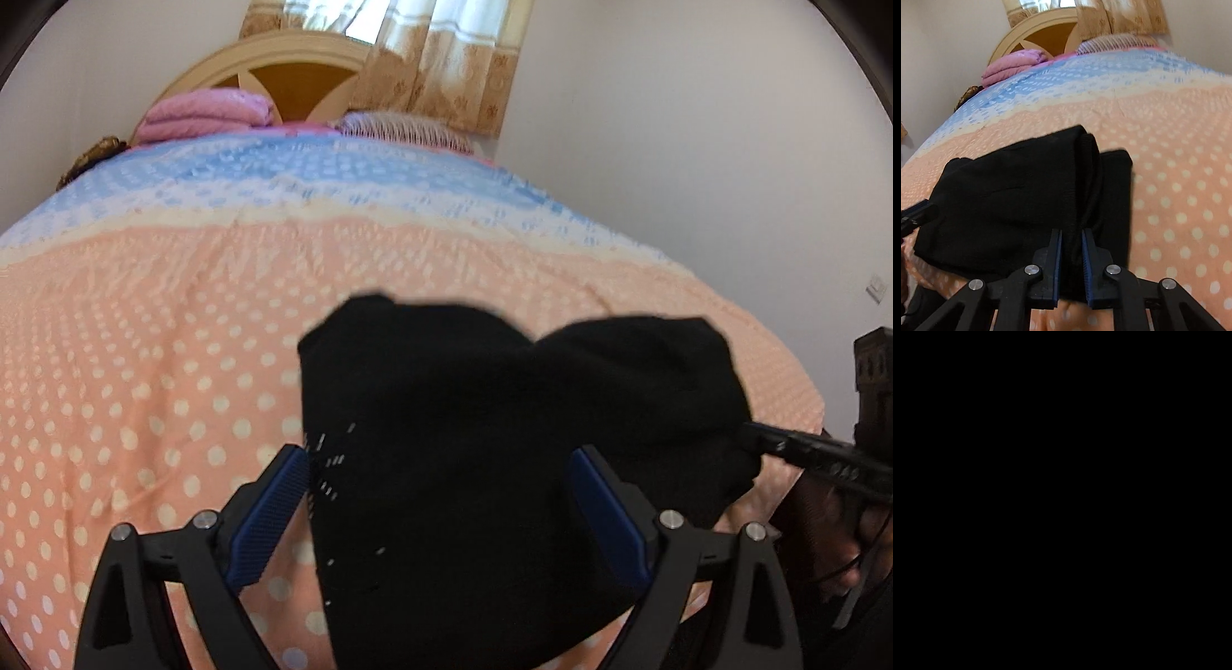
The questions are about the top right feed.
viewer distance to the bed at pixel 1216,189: 4.8 in
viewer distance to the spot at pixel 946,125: 34.4 in
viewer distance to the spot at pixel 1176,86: 13.9 in
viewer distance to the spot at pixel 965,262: 5.8 in
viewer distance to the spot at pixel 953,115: 41.5 in
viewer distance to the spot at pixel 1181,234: 4.6 in
